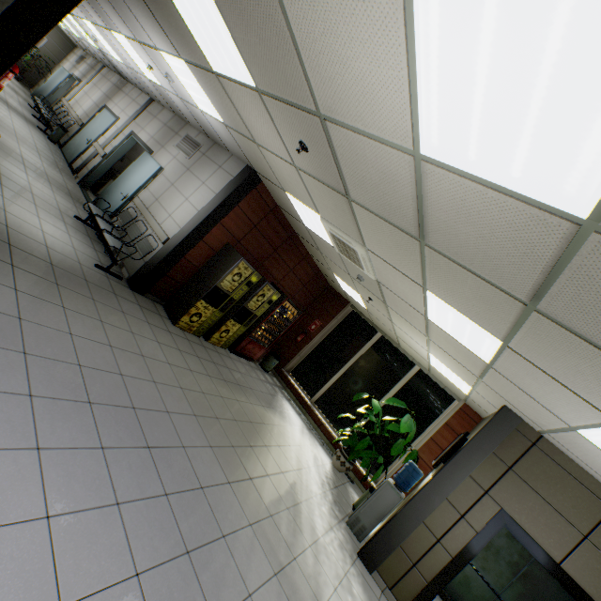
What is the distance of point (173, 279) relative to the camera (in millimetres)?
6172

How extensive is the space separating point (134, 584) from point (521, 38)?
11.5 ft

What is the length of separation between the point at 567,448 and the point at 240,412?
482cm

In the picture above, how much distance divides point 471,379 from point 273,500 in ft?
12.2

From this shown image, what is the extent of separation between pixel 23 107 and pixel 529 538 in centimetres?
1796

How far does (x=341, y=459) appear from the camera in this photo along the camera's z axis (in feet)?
22.8

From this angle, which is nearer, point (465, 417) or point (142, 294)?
point (142, 294)

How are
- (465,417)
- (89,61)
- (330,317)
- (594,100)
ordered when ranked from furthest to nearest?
(89,61) → (330,317) → (465,417) → (594,100)

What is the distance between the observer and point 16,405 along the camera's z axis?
2.28 m

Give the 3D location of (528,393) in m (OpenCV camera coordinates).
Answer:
(2.75, 1.13, 3.63)

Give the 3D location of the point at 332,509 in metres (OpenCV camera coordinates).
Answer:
(0.57, 3.64, 5.24)

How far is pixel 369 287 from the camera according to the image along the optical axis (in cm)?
585

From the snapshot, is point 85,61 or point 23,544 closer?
point 23,544

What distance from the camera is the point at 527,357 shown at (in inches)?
115

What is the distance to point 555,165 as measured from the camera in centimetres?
132

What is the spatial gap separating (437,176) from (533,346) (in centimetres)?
182

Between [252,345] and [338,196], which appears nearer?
[338,196]

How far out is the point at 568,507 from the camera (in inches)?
159

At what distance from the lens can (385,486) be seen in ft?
17.1

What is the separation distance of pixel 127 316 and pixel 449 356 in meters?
5.34

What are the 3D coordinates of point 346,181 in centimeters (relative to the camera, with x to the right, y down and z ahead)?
(46, -121, 307)

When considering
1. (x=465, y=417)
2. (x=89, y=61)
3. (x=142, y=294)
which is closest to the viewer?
(x=142, y=294)

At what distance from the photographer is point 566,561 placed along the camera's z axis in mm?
3863
